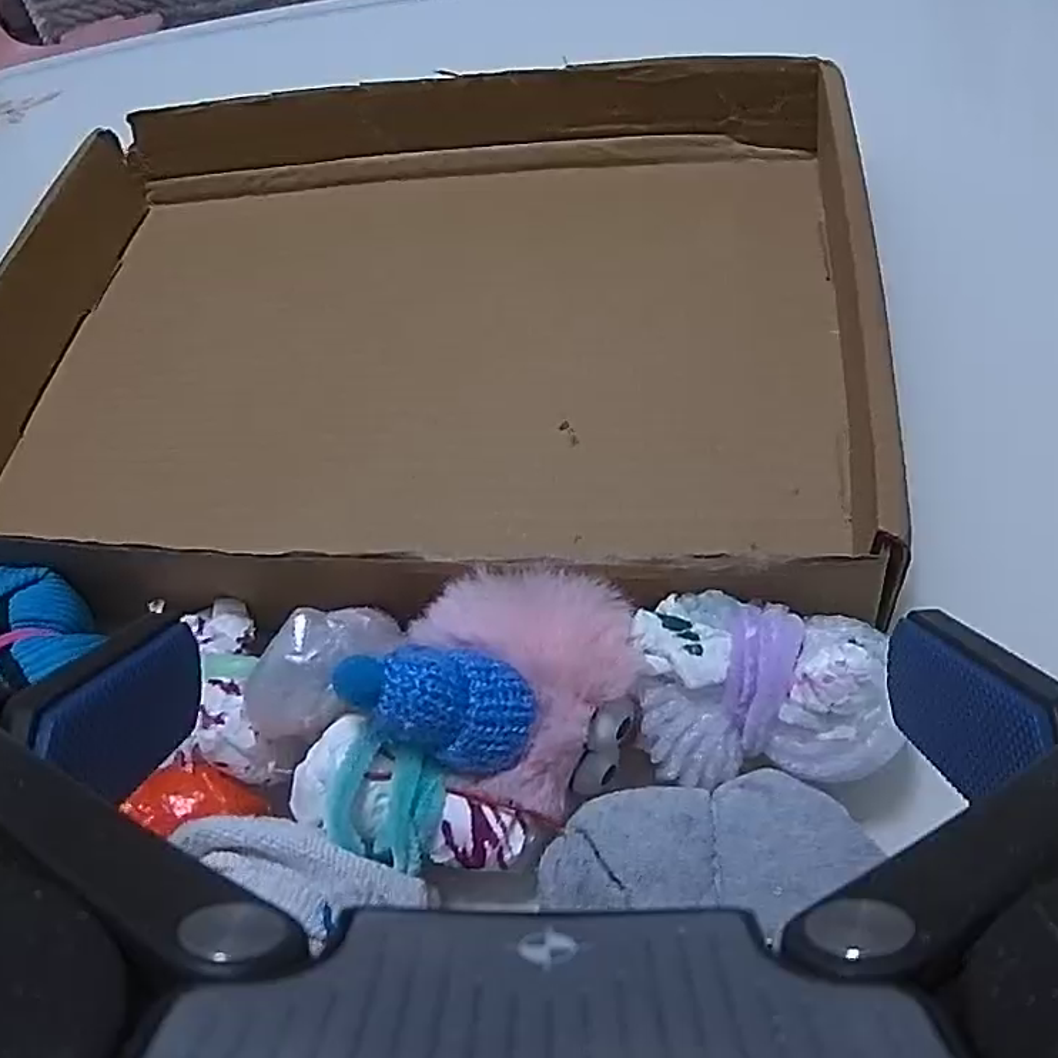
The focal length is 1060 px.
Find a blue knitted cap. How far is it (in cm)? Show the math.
Position in the image: (459, 707)
Edges: (351, 657), (527, 738)
Apparent size = √((527 - 351)² + (738 - 657)²) = 194 px
True size ≈ 4.4 cm
Depth = focal length · true size / apparent size = 1060 · 4.4 / 194 = 24.0 cm
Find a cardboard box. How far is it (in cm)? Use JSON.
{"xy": [340, 347], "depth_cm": 37.9}
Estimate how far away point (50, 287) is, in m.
0.413
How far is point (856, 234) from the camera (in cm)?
31.5
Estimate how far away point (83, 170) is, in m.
0.439
